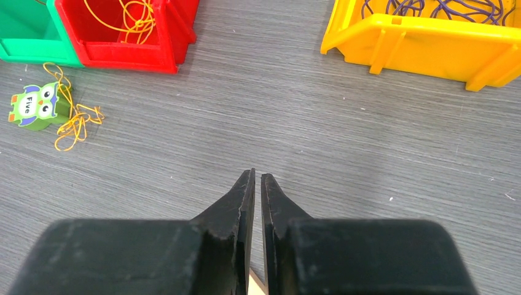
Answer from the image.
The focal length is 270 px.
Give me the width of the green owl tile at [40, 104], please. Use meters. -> Just about 0.068 meters.
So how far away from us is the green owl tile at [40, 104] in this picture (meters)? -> The camera is 0.317 meters from the green owl tile at [40, 104].
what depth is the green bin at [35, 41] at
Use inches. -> It's 12.0 inches away.
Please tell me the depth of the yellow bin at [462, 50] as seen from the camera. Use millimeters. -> Close to 208 millimeters.
